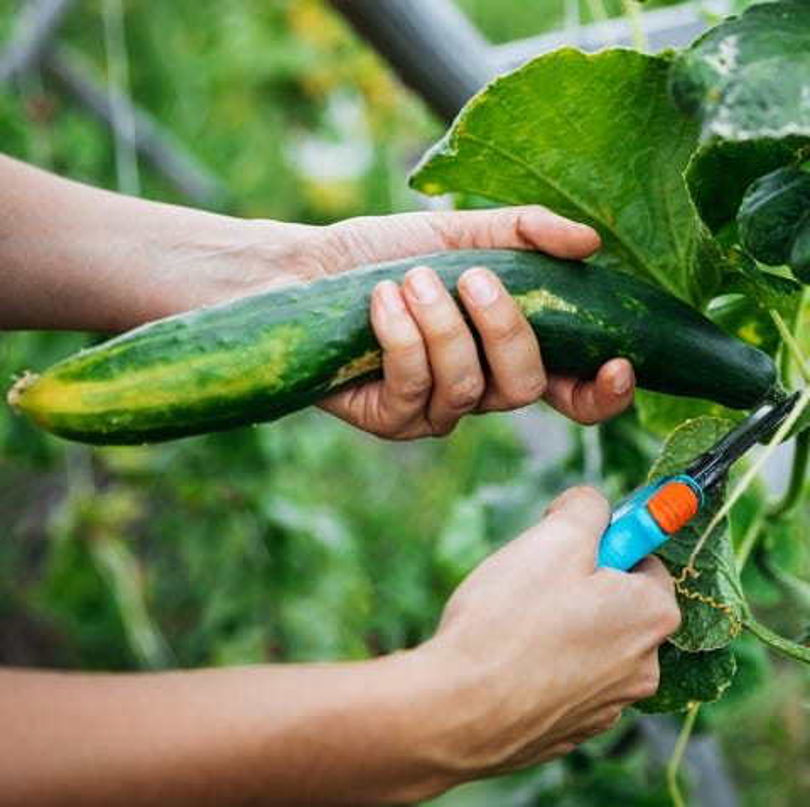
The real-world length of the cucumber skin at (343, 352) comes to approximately 0.266 m.
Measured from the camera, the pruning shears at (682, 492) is 0.604 m away.
